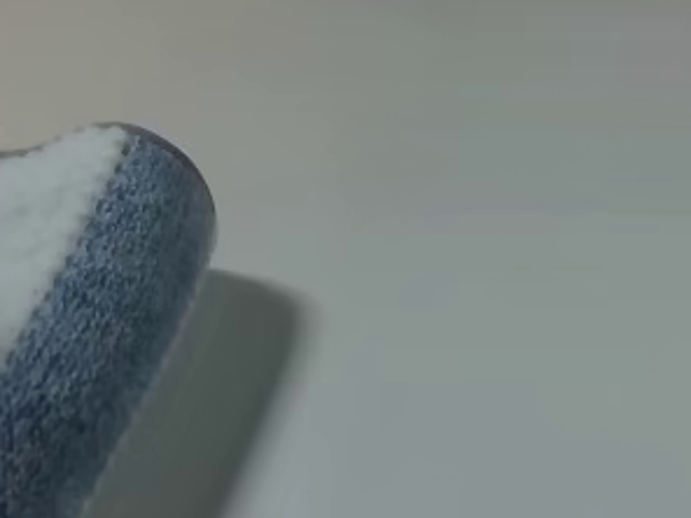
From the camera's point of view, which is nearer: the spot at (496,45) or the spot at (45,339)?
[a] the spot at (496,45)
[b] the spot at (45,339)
b
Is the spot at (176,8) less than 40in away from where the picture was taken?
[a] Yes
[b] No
a
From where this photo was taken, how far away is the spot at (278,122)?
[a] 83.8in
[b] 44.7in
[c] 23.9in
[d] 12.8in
c
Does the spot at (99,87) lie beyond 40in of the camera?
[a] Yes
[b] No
b
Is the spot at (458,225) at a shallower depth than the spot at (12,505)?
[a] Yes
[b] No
b
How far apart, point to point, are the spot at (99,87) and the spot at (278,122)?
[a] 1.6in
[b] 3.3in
b
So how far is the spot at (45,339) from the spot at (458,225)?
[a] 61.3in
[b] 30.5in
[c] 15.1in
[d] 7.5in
d
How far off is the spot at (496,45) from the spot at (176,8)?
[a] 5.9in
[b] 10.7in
a
